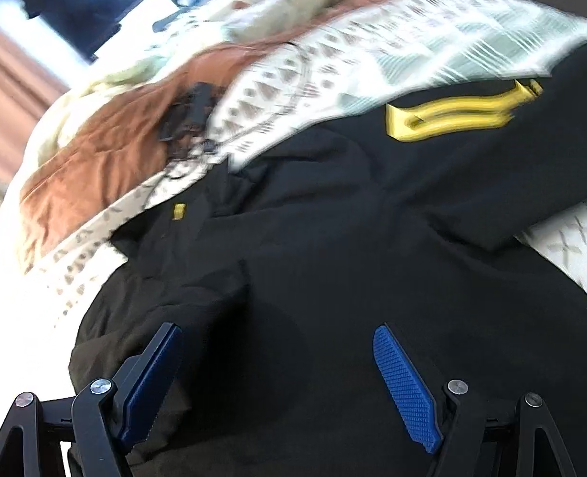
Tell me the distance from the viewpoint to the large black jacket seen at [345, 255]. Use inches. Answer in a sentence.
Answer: Along the camera's viewing axis, the large black jacket seen at [345, 255] is 8.5in out.
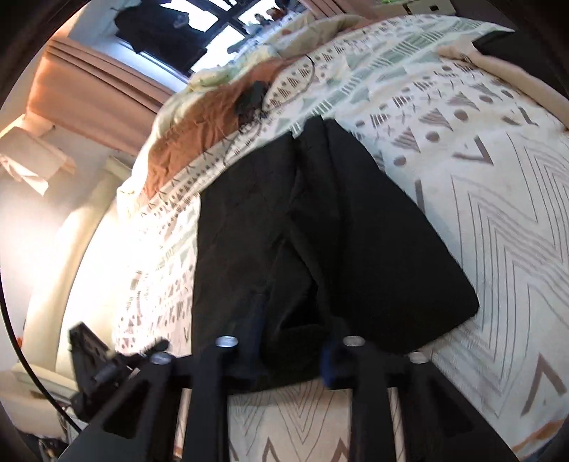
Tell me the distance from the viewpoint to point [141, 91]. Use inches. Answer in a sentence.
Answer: Along the camera's viewing axis, point [141, 91] is 40.4in out.
